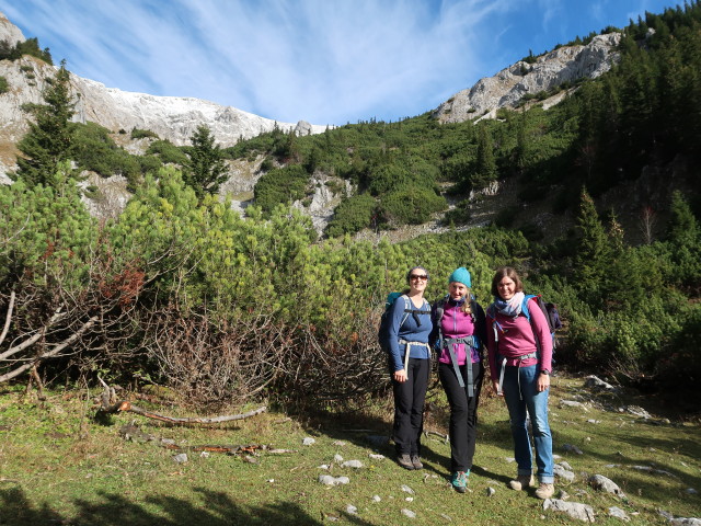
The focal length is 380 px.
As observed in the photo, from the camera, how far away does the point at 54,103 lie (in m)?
24.9

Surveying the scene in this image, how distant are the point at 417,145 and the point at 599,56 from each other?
41955 millimetres

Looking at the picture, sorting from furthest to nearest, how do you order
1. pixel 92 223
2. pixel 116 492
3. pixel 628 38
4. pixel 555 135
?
pixel 628 38 > pixel 555 135 > pixel 92 223 > pixel 116 492

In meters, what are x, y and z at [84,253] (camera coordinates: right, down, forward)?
(-3.50, -0.12, 4.97)

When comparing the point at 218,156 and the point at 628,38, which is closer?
the point at 218,156

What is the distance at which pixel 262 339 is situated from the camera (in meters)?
5.63

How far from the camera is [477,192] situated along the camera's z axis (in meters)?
49.2

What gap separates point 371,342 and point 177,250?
300 centimetres

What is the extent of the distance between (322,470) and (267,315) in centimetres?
238

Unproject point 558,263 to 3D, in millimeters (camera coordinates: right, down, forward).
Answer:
(14327, 38, 26047)

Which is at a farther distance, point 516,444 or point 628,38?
point 628,38

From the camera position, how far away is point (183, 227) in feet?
17.7

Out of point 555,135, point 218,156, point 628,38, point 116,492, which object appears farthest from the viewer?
point 628,38

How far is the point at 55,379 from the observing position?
5875mm

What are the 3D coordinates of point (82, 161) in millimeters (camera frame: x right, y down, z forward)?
(-35796, -13542, 50438)

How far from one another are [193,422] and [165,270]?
210cm

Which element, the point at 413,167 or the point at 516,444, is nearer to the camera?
the point at 516,444

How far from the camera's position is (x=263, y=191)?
64.6 meters

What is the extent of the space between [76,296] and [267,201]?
59.1 metres

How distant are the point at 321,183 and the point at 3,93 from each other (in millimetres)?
49344

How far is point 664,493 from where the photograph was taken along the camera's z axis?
12.0 feet

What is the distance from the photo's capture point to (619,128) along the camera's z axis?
3253 cm

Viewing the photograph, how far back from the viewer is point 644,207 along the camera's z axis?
2802 centimetres
